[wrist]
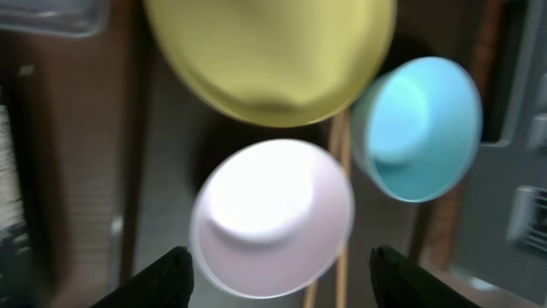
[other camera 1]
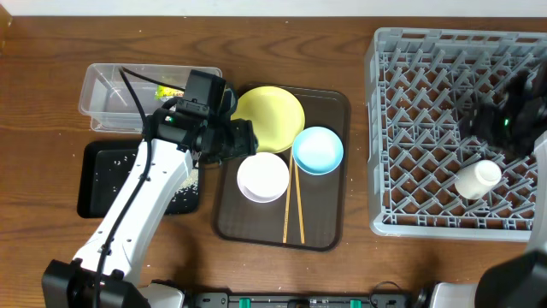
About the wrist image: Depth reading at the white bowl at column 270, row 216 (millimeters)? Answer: 257 millimetres
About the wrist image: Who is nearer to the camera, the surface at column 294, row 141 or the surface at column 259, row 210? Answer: The surface at column 294, row 141
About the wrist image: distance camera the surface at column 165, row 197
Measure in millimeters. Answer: 228 millimetres
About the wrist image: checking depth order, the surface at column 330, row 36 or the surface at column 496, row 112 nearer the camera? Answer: The surface at column 330, row 36
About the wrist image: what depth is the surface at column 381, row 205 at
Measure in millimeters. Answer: 300 millimetres
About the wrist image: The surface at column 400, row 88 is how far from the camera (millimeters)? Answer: 279 millimetres
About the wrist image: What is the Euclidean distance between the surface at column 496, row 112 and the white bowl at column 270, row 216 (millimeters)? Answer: 268 millimetres
